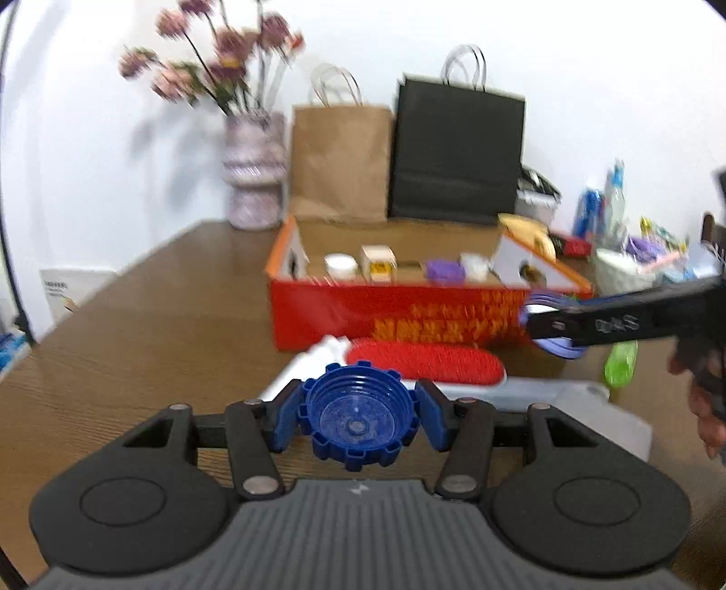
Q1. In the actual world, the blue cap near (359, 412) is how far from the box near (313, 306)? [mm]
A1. 147 mm.

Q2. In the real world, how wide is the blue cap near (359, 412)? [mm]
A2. 47 mm.

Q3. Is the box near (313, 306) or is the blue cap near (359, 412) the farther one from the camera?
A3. The box.

